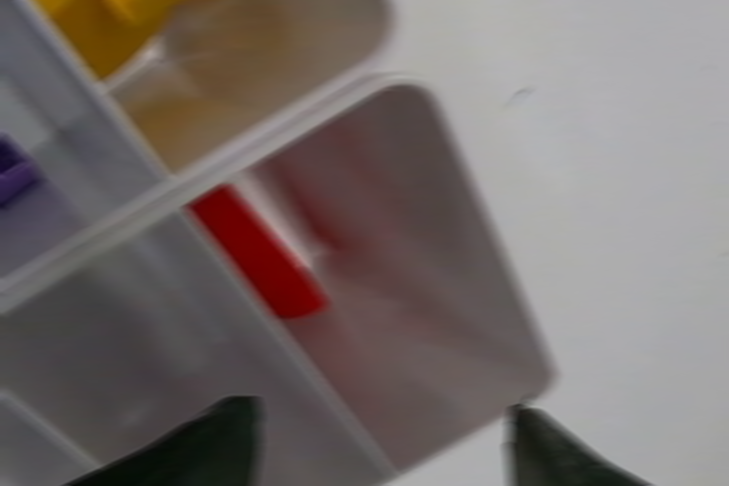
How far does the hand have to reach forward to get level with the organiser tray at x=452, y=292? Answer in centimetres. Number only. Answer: 4.3
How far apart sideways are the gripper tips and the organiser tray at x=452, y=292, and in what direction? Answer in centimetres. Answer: right 1.8
